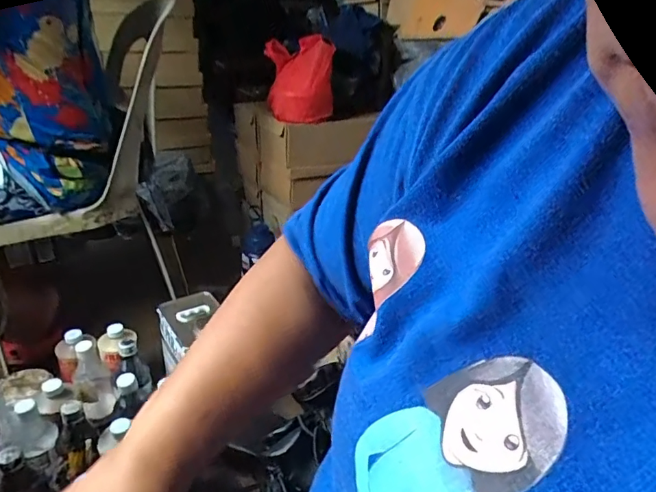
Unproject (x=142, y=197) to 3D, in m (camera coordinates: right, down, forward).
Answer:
(-0.405, -0.106, 1.030)

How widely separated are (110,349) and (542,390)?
3.159 feet

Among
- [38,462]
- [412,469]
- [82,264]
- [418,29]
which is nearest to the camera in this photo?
[412,469]

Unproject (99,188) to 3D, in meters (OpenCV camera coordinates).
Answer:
(-0.434, -0.109, 0.892)

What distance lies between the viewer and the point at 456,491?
0.489 feet

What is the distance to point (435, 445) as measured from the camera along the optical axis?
0.524ft

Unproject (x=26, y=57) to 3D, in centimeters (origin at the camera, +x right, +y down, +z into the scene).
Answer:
(-48.6, -30.3, 75.8)

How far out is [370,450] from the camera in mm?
175

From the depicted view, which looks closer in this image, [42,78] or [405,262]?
[405,262]

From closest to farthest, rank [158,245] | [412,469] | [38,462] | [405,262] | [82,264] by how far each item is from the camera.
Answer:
1. [412,469]
2. [405,262]
3. [38,462]
4. [158,245]
5. [82,264]

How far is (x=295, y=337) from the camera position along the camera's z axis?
1.106 ft

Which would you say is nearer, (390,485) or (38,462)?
(390,485)

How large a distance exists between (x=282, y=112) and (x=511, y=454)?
100.3cm

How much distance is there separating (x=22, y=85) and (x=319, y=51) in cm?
55.7

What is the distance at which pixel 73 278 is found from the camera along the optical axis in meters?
1.378

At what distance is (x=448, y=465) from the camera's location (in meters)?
0.154

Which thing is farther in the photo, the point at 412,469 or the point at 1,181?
the point at 1,181

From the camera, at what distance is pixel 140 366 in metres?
0.895

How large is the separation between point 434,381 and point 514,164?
8.9cm

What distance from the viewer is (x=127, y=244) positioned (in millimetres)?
1459

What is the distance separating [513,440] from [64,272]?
1.453 m

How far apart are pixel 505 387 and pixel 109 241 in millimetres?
1404

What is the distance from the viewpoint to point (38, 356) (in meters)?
1.062
